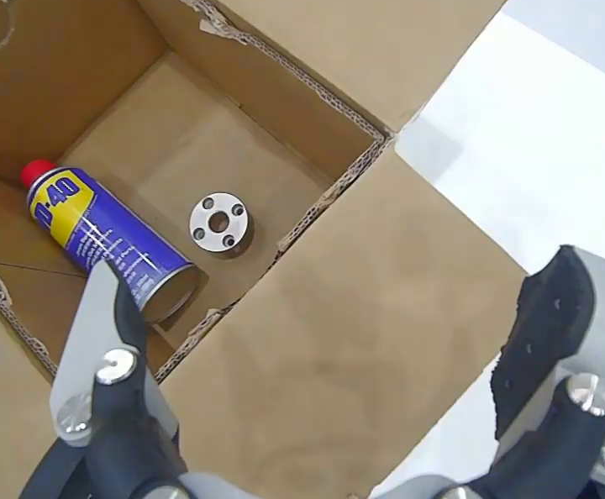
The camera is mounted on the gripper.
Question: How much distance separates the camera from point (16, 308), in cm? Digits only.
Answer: 24.9

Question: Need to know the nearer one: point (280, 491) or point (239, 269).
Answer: point (280, 491)

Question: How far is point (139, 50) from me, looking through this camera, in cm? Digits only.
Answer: 42.4

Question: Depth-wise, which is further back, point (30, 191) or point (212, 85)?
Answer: point (212, 85)

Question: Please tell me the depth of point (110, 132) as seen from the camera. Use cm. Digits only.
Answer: 43.8

